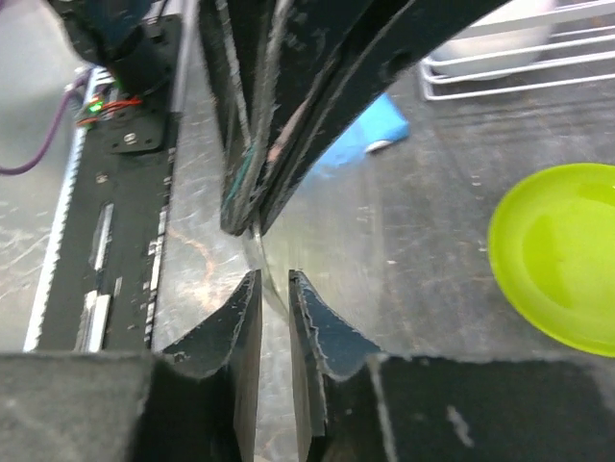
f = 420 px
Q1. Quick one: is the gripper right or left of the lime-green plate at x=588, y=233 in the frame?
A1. left

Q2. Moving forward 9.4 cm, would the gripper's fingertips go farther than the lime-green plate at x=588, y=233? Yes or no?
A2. no

